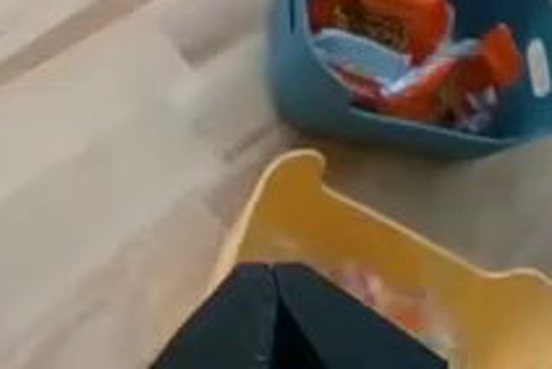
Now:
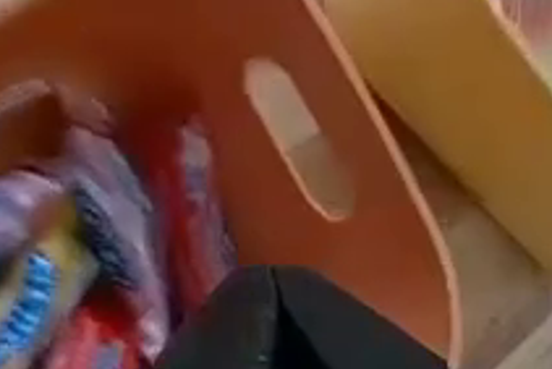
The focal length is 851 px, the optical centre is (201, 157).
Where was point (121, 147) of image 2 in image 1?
out of view
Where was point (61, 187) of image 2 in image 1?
out of view
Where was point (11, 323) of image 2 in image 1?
out of view
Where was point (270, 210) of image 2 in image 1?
out of view
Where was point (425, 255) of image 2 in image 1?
out of view
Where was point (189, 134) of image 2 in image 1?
out of view
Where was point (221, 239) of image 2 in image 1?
out of view
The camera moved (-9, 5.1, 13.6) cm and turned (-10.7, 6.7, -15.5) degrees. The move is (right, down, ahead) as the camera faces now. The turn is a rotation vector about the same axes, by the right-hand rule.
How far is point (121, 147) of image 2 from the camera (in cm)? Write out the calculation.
In image 1: out of view, so can't triangulate
Depth: about 18.1 cm
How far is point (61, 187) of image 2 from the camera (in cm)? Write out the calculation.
In image 1: out of view, so can't triangulate
Depth: about 16.9 cm
